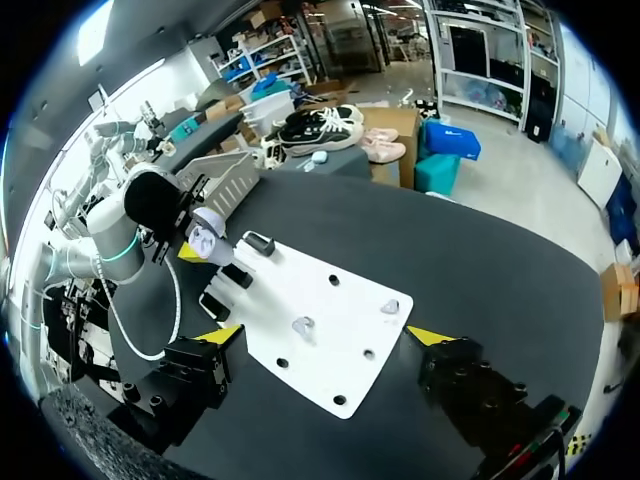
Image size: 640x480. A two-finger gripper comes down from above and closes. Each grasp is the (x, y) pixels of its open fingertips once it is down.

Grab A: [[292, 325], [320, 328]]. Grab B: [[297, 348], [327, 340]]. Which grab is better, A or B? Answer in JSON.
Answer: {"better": "A", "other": "slips"}

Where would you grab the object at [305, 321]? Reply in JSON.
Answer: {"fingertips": [[288, 325], [325, 328]]}

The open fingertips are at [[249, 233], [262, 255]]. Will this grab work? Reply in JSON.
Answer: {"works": false, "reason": "finger_hits_object"}

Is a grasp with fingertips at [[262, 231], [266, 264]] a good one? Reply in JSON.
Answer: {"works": true}

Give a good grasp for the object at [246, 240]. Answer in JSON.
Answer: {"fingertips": [[255, 260], [271, 236]]}

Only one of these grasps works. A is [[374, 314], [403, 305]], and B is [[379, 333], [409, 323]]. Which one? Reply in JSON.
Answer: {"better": "A", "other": "slips"}

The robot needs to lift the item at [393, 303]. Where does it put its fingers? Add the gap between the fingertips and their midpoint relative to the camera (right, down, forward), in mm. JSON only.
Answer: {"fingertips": [[380, 301], [401, 325]], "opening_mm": 36, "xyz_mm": [72, 68, 216]}

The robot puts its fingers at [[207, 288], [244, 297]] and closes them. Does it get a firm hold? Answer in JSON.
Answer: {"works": false, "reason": "slips"}

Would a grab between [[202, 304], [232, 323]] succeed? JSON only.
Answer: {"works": true}

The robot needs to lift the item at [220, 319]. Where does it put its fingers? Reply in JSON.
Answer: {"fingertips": [[211, 319], [226, 297]]}

